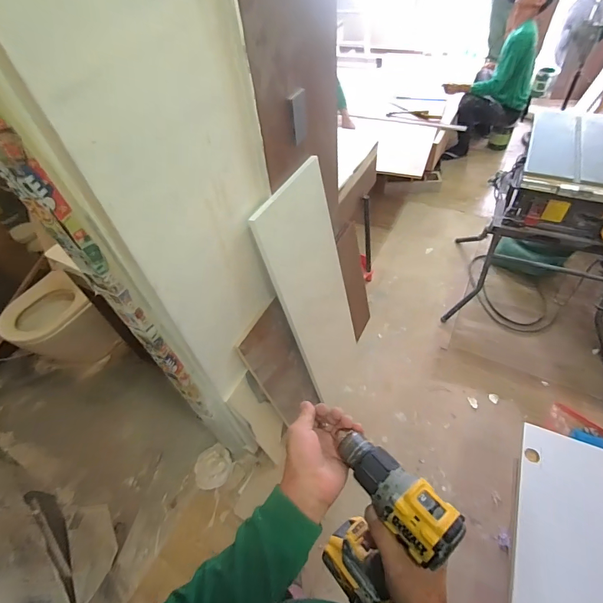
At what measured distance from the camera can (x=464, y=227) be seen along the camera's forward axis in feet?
7.760

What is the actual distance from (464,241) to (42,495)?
8.049 feet

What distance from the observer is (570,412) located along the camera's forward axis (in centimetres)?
150.9

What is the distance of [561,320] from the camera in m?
1.790

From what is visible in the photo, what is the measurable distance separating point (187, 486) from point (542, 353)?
1804 mm

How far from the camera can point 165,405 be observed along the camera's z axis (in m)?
1.714

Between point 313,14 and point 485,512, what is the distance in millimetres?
1742

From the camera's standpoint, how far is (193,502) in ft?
4.771

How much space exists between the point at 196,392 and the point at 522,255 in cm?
195.4

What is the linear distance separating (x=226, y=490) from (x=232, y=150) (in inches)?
52.87

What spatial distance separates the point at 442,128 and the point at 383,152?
25.17 inches

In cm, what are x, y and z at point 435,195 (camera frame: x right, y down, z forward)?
(99.5, -78.5, 257.9)

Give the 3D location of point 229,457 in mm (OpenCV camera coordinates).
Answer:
(-316, 688, 1535)

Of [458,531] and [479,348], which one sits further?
[479,348]

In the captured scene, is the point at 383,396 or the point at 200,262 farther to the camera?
the point at 383,396

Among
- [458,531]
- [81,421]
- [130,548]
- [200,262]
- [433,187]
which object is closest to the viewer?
[458,531]

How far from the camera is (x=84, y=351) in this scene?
1.860 meters

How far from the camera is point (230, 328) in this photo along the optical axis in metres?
1.017

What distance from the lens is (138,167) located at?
23.25 inches

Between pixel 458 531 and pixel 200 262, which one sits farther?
pixel 200 262

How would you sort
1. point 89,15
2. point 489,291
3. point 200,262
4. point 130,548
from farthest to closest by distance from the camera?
point 489,291, point 130,548, point 200,262, point 89,15

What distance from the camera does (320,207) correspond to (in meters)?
1.128

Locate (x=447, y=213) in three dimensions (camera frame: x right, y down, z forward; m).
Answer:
(1.047, -0.633, 2.496)
